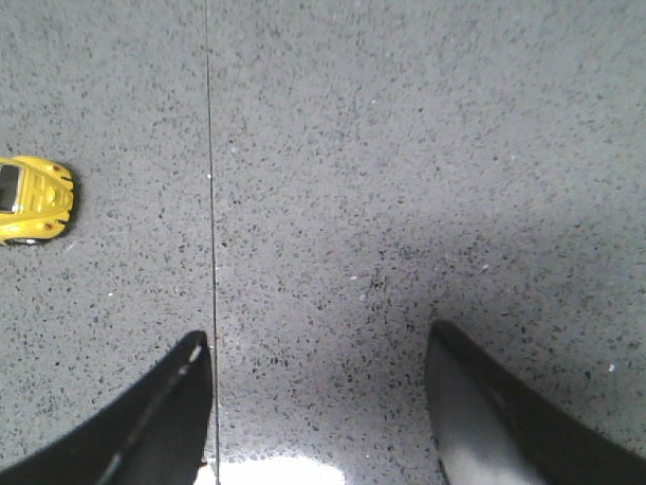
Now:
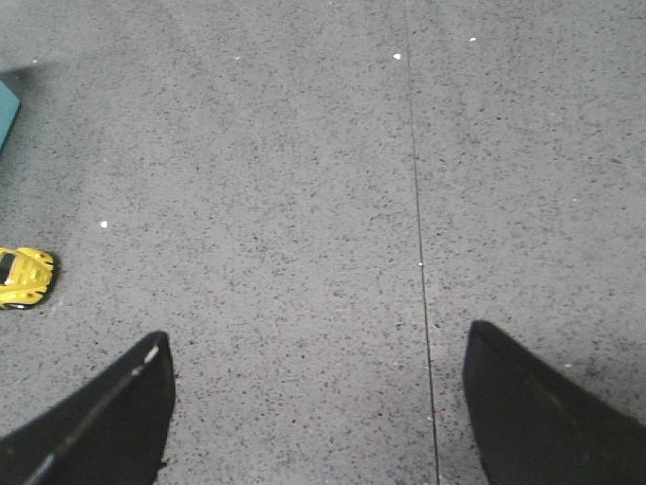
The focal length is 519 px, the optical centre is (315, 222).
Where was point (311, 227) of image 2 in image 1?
[83, 133]
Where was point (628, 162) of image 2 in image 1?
[428, 59]
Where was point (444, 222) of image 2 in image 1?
[238, 127]
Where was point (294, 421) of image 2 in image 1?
[58, 363]
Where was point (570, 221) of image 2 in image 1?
[367, 125]
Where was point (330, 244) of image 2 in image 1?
[106, 154]
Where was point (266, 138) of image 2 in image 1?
[28, 20]
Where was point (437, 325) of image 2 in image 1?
[224, 244]
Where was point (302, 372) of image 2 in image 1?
[69, 306]
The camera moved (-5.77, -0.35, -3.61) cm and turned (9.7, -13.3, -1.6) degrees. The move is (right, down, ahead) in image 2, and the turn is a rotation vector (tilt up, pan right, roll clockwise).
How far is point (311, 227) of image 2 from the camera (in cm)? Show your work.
Match in image 1: (83, 133)
Lens distortion: small
Corrected for the turn = (83, 133) rotated by (-9.7, 13.3, 1.6) degrees = (220, 221)
Shift in x = 220 - 311 = -91 px
Pixels from centre = 220 - 315 = -95 px
Depth = (focal length * move right - pixels from centre * move ahead) / shift = (519 * (-5.77) - (-95) * (-3.61)) / (-91) = (-2994.63 - 342.95) / (-91) = -3337.58 / (-91) = 36.7 cm
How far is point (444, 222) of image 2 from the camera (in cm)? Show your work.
Match in image 1: (238, 127)
Lens distortion: small
Corrected for the turn = (238, 127) rotated by (-9.7, 13.3, 1.6) degrees = (361, 216)
Shift in x = 361 - 444 = -83 px
Pixels from centre = 361 - 315 = 46 px
Depth = (focal length * move right - pixels from centre * move ahead) / shift = (519 * (-5.77) - 46 * (-3.61)) / (-83) = (-2994.63 - (-166.06)) / (-83) = -2828.57 / (-83) = 34.1 cm
